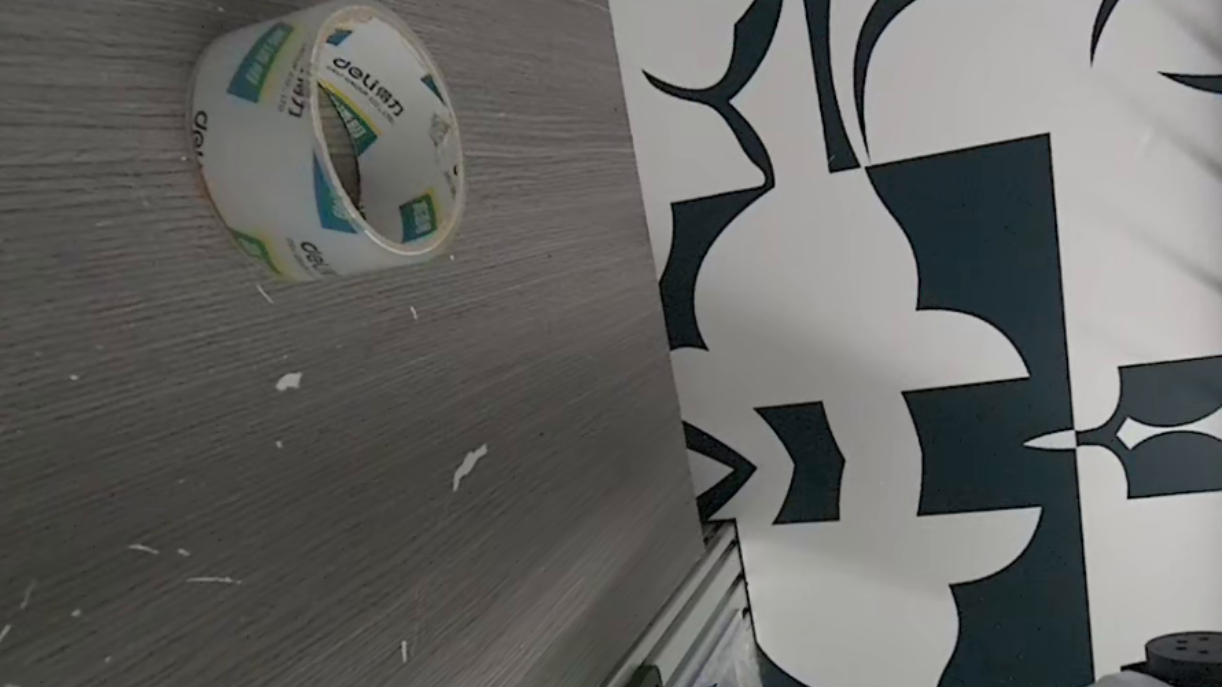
Is the right half of the image free of the tape roll seen at x=301, y=83?
A. yes
B. no
Answer: A. yes
Which way, right or left, should the tape roll seen at x=301, y=83 be pushed, as seen from the camera, to bring it to the middle of the picture?
A. right
B. left
Answer: A. right
